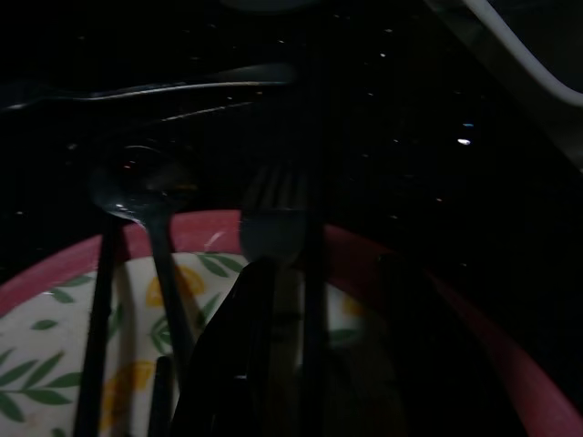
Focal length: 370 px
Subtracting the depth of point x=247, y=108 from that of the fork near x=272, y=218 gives -69 mm.
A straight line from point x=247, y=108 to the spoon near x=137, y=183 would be 73 mm long.
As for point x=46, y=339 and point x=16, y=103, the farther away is point x=16, y=103.
